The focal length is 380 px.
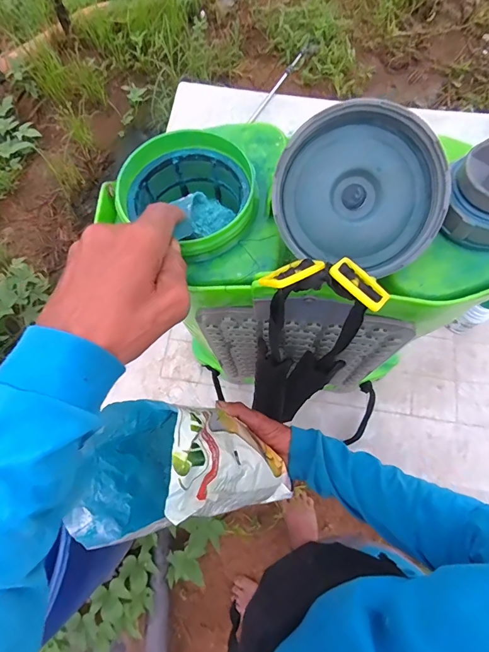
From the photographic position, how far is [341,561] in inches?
19.09

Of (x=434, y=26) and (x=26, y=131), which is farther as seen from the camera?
(x=434, y=26)

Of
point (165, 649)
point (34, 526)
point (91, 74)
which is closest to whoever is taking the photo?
point (34, 526)

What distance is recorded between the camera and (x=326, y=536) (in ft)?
3.82

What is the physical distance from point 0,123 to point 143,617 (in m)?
2.07

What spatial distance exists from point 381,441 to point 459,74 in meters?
2.02

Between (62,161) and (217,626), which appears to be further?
(62,161)

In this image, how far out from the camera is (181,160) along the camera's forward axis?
362 millimetres

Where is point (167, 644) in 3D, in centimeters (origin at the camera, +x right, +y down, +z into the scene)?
(-22.9, 94.2, 112.0)

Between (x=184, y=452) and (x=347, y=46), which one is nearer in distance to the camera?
(x=184, y=452)

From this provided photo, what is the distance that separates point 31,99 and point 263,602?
2.28 m

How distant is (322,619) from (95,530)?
0.808 ft

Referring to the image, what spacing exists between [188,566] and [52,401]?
1.17m

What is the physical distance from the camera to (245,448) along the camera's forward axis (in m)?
0.41

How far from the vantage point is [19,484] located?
0.610 feet

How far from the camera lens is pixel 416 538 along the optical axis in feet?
1.34

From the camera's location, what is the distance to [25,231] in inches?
63.89

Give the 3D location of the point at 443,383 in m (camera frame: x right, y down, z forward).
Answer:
(0.375, 0.107, 0.710)

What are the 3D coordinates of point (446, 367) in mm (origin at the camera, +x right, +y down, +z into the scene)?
(386, 80, 723)

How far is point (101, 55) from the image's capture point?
1923mm

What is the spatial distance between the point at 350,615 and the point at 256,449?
16.9 centimetres

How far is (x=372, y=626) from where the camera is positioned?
0.954 feet

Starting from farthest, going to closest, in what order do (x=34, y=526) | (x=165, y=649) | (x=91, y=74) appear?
(x=91, y=74) > (x=165, y=649) > (x=34, y=526)
